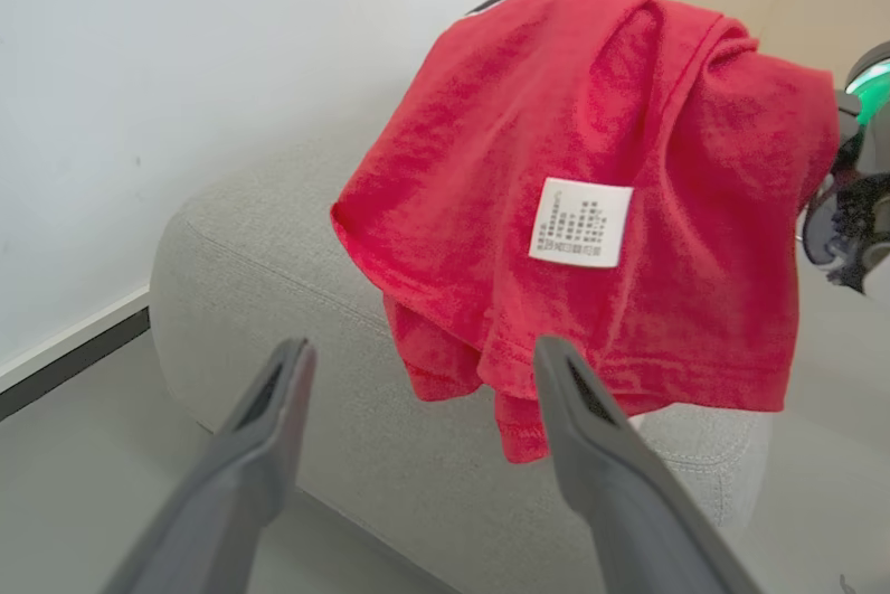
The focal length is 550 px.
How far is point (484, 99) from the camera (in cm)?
22.2
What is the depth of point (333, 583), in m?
0.579
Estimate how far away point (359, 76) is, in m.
1.009
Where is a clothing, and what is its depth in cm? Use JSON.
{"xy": [589, 162], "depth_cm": 18.1}
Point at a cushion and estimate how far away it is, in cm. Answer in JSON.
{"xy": [276, 263], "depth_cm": 45.7}
